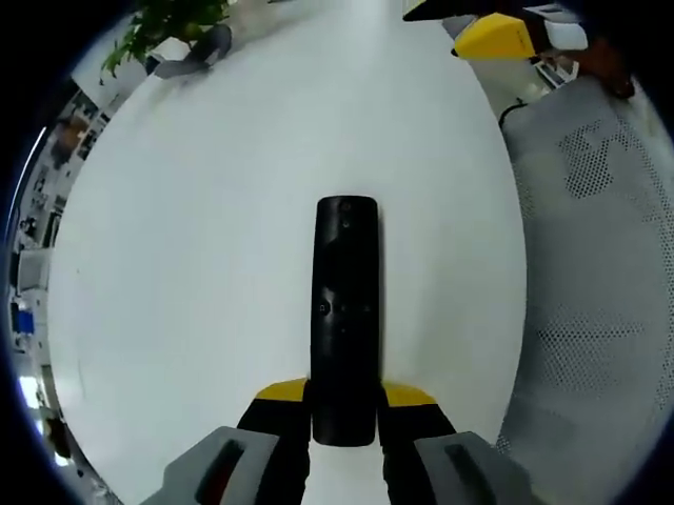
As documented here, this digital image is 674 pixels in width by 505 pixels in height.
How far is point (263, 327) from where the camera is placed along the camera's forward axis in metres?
0.133

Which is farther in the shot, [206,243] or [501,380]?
[206,243]

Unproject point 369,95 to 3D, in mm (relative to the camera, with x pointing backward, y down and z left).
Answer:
(-170, -172, -21)

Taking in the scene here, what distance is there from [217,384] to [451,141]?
0.269 m

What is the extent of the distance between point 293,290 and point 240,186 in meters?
0.096

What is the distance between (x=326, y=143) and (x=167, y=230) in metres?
0.161

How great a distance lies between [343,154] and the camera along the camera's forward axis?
155mm

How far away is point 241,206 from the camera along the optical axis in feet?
0.493

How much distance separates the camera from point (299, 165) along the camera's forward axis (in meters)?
0.154

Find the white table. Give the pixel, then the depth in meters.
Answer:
(211, 233), 0.148 meters

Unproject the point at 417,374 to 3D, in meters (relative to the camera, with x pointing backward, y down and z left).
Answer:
(-0.123, 0.065, -0.043)

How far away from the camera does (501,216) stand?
14.0cm

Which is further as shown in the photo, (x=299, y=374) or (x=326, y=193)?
(x=326, y=193)

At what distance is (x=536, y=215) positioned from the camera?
0.444 ft

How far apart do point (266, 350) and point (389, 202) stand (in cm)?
12.7

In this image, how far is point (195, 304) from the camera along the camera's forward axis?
0.451 feet

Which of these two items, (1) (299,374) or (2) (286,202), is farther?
(2) (286,202)

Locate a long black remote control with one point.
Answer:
(343, 317)

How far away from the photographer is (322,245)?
0.388 ft
